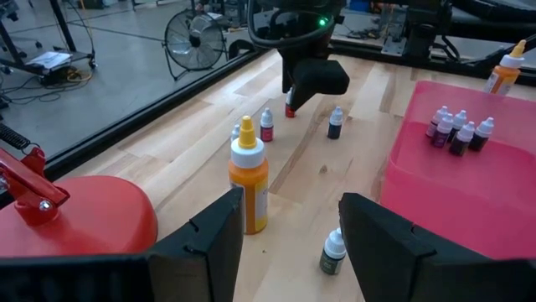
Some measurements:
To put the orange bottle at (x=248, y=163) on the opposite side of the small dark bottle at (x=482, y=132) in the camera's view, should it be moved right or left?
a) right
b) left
a)
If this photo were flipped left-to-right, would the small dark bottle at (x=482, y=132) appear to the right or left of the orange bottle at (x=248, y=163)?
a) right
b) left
b)
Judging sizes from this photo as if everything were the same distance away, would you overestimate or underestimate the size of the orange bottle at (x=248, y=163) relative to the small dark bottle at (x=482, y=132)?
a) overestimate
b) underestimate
a)
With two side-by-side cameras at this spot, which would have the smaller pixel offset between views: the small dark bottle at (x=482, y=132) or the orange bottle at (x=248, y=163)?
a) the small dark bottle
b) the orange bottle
a)
